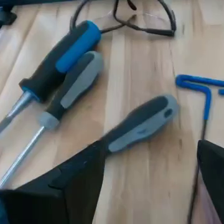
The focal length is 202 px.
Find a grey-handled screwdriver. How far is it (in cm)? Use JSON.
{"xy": [141, 123], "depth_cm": 17.4}
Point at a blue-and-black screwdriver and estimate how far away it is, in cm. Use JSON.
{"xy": [57, 59], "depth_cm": 21.6}
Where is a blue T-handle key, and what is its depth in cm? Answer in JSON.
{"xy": [207, 104], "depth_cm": 20.6}
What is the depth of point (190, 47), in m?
0.255
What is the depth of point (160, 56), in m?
0.252
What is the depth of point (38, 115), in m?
0.216
